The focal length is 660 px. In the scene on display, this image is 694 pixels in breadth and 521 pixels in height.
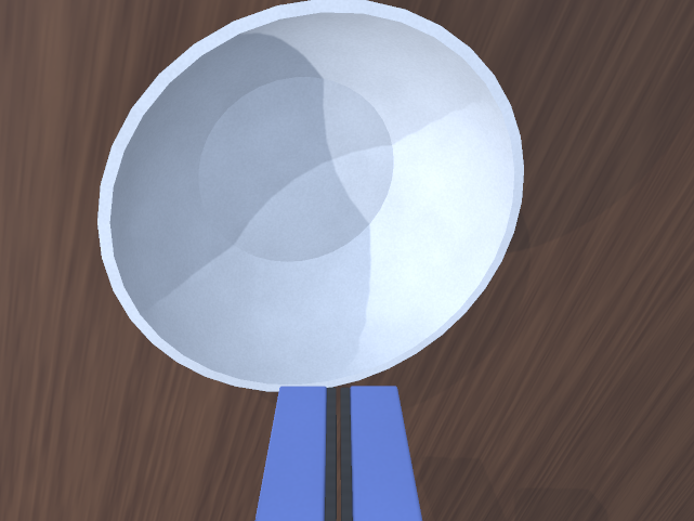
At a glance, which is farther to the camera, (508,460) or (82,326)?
(508,460)

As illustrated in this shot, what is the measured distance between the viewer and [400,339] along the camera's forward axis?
0.718 ft

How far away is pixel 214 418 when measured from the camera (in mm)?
260

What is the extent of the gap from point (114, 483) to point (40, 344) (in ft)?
0.25

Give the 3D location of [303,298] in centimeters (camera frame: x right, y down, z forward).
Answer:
(-1.5, 1.3, 22.7)

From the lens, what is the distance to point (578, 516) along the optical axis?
370 millimetres

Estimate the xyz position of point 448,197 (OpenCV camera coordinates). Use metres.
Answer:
(0.033, -0.020, 0.215)

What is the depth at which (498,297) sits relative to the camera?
0.27 meters

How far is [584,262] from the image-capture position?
0.27 meters

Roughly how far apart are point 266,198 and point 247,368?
55mm

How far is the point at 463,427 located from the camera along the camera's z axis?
0.30m

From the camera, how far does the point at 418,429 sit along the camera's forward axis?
0.30 meters

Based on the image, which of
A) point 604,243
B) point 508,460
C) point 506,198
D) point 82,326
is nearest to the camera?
point 506,198

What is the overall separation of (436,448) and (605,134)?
15.7cm

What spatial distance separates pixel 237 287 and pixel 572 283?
0.463 feet

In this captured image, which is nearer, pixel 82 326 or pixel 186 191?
pixel 186 191

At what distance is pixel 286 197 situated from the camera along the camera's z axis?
21.4 cm

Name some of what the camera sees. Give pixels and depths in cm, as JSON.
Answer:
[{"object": "bowl", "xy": [311, 194], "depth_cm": 21.6}]
